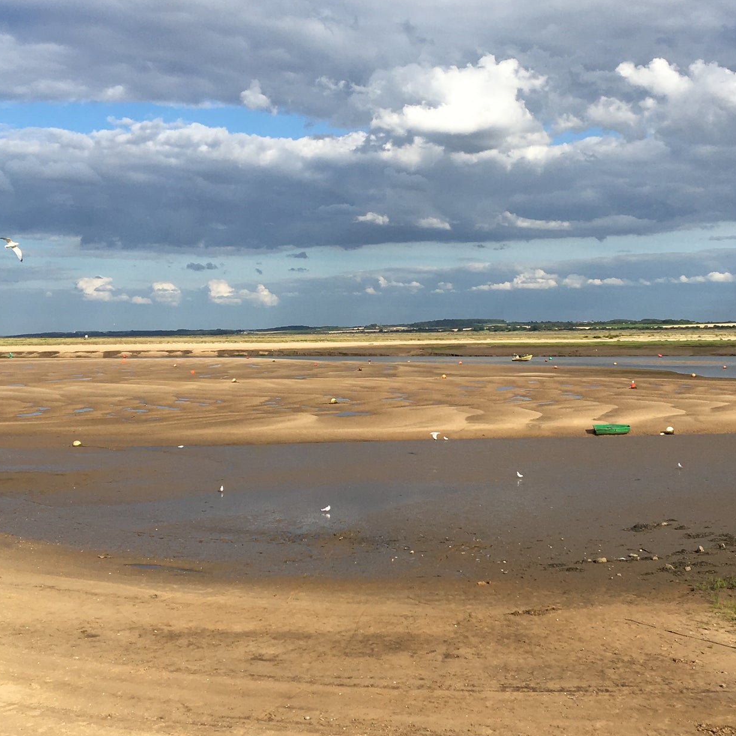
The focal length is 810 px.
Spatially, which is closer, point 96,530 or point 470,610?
point 470,610

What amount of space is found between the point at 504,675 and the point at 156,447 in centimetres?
2756

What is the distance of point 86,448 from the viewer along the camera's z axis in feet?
125

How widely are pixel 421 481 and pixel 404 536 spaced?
7073 millimetres

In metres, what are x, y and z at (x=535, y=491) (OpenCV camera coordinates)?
(5.58, 4.11, 26.83)

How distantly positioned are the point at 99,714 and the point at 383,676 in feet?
13.4

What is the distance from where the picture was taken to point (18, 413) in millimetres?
50659

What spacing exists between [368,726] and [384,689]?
1.19 metres

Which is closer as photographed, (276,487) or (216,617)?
(216,617)

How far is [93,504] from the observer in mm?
26910

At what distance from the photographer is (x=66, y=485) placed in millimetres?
29948

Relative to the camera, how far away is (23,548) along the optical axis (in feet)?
71.0

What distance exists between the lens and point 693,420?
42031mm

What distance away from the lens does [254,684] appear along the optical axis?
502 inches

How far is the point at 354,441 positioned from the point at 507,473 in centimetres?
1029

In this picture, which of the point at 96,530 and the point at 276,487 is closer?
the point at 96,530

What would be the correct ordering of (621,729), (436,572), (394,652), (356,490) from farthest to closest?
(356,490) → (436,572) → (394,652) → (621,729)

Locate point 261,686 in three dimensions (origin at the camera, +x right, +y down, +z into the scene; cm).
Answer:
(-157, 476, 1264)

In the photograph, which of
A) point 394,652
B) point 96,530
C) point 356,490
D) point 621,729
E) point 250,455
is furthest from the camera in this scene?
point 250,455

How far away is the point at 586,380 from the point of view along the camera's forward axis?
6616cm

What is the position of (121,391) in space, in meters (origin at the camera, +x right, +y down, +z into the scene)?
(-18.48, 1.75, 63.08)

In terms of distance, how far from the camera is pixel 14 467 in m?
33.5

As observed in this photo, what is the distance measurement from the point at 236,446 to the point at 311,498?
11.5 metres
